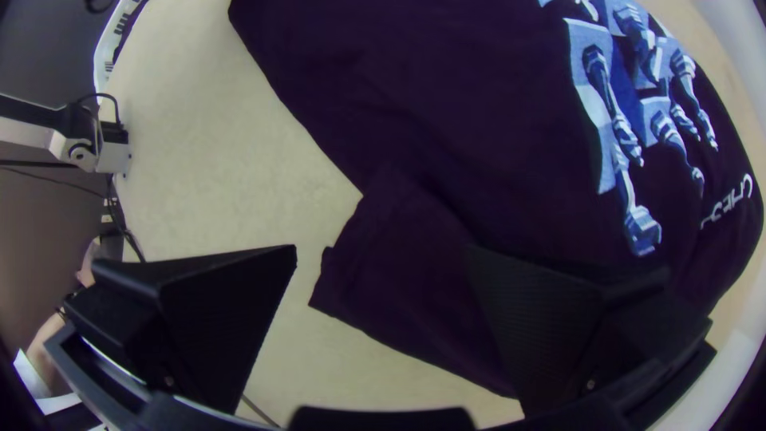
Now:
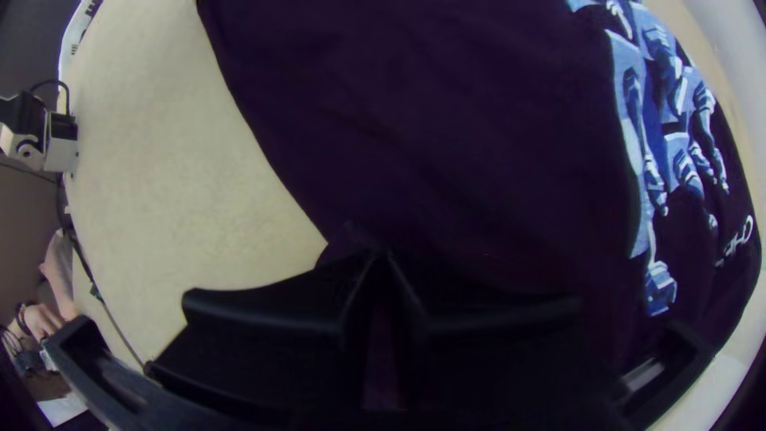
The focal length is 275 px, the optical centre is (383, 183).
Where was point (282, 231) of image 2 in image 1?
[330, 192]
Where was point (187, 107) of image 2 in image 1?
[243, 105]
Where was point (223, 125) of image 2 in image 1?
[278, 117]
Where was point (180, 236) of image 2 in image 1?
[242, 209]
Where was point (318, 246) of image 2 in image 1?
[356, 200]
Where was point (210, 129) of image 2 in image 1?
[266, 121]
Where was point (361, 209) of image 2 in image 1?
[390, 169]
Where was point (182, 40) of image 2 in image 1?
[231, 52]
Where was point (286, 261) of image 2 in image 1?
[333, 216]
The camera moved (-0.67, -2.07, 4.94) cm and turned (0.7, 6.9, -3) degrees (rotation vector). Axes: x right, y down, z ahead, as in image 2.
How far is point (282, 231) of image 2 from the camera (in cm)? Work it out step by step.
Match in image 1: (330, 192)
Lens distortion: small
Corrected for the turn = (330, 192) rotated by (-0.7, -6.9, 3) degrees = (294, 192)
Disparity in y = 192 - 231 = -39 px
Pixels from centre = 192 - 183 = 9 px
Depth = (focal length * move down - pixels from centre * move ahead) / disparity = (275 * (-2.07) - 9 * 4.94) / (-39) = (-569.25 - 44.46) / (-39) = -613.71 / (-39) = 15.7 cm
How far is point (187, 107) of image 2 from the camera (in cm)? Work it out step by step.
Match in image 1: (243, 105)
Lens distortion: too large to triangulate
Estimated depth ~ 15.8 cm
